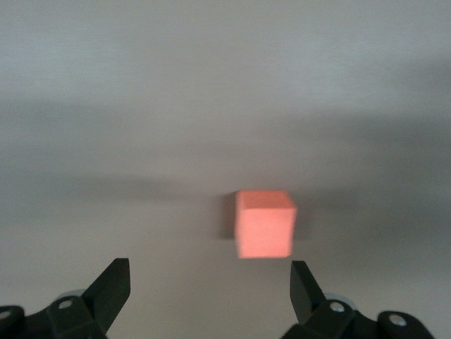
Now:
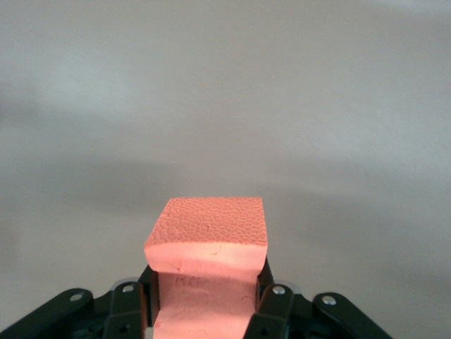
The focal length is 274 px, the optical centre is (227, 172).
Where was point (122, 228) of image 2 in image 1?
[61, 178]
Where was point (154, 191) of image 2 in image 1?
[89, 129]
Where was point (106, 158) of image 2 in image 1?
[21, 96]
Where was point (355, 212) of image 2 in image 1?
[327, 125]
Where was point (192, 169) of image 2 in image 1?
[128, 96]
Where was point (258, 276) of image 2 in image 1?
on the gripper
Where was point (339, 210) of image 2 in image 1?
[308, 125]
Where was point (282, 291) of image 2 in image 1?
on the gripper
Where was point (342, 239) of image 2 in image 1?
[315, 159]
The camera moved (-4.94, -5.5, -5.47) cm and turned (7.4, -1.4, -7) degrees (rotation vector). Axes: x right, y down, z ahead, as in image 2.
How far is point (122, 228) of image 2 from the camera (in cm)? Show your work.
Match in image 1: (61, 178)
Lens distortion: small
Corrected for the turn = (61, 178) rotated by (-7.4, 1.4, 7) degrees = (67, 193)
Shift in x = 67 - 122 = -55 px
Pixels from centre = 67 - 227 = -160 px
Depth = (focal length × move right - pixels from centre × move ahead) / shift = (274 × (-4.94) - (-160) × (-5.47)) / (-55) = (-1353.56 - 875.2) / (-55) = -2228.76 / (-55) = 40.5 cm
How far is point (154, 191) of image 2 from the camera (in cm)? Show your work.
Match in image 1: (89, 129)
Lens distortion: small
Corrected for the turn = (89, 129) rotated by (-7.4, 1.4, 7) degrees = (103, 149)
Shift in x = 103 - 154 = -51 px
Pixels from centre = 103 - 227 = -124 px
Depth = (focal length × move right - pixels from centre × move ahead) / shift = (274 × (-4.94) - (-124) × (-5.47)) / (-51) = (-1353.56 - 678.28) / (-51) = -2031.84 / (-51) = 39.8 cm
